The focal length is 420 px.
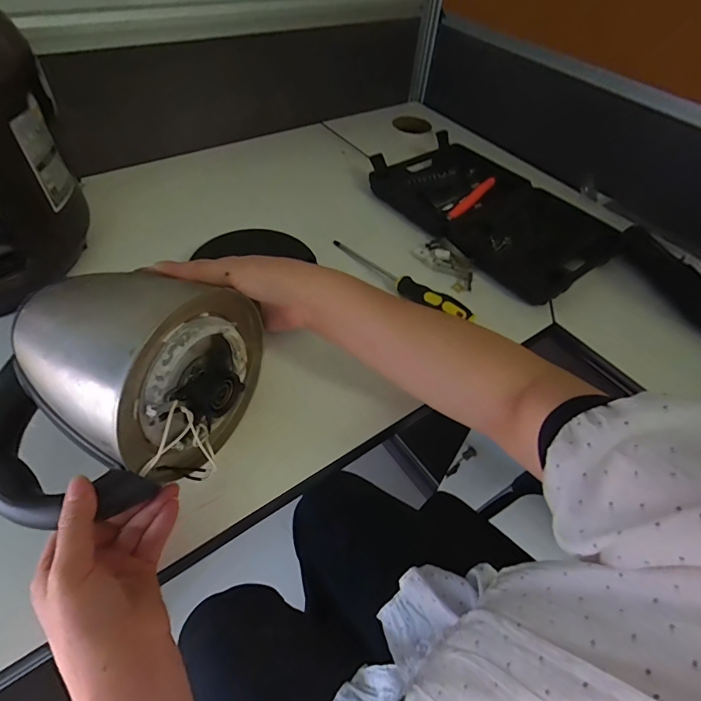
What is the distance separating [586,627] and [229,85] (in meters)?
0.883

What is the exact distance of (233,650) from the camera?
541 millimetres

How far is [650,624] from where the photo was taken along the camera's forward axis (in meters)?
0.205

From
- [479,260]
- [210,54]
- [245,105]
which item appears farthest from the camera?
[245,105]

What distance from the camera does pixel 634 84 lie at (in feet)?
1.852

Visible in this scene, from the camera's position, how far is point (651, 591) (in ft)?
0.711

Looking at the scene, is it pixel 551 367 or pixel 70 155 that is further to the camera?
pixel 70 155

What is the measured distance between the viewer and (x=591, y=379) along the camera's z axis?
1.631 feet

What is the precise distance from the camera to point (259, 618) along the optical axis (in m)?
0.574

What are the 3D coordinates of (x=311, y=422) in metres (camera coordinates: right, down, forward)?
(-0.040, 0.075, 0.436)

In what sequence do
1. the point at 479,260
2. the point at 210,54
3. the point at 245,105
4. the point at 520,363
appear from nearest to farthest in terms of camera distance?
the point at 520,363 → the point at 479,260 → the point at 210,54 → the point at 245,105

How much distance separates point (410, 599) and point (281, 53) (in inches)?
36.65

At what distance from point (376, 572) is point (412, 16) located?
98.4cm

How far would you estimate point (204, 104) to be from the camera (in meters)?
0.759

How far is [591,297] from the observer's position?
579 mm

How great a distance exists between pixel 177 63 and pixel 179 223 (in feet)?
0.837

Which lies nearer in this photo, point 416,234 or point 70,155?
point 416,234

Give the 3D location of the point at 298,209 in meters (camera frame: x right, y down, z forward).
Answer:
(-0.085, -0.230, 0.690)

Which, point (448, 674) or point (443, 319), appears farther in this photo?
point (443, 319)

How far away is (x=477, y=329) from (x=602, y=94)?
508 millimetres

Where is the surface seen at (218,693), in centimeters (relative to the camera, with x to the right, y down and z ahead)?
(-15.6, 40.4, 49.8)

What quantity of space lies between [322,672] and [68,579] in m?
0.379

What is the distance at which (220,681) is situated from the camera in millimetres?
509
